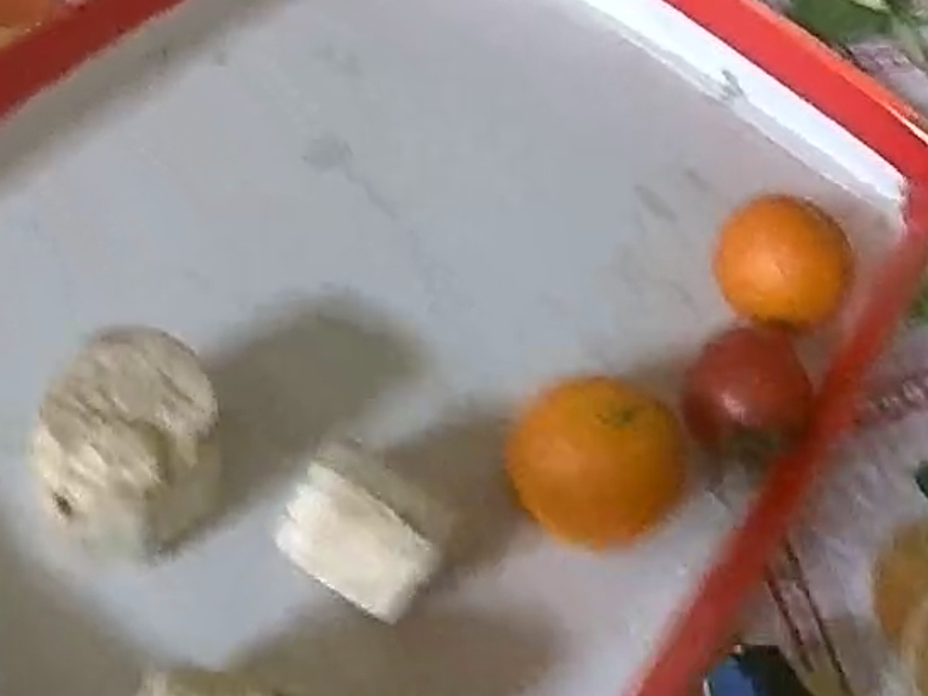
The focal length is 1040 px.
If a sheet slid horizontally across the camera's lens and covered the orange at pixel (592, 459) before the tomato at pixel (743, 389), which side did it come in from, left or right?
left
If the picture were gradually cropped from its left side, which of the tomato at pixel (743, 389) or the orange at pixel (592, 459) would survive longer?
the tomato
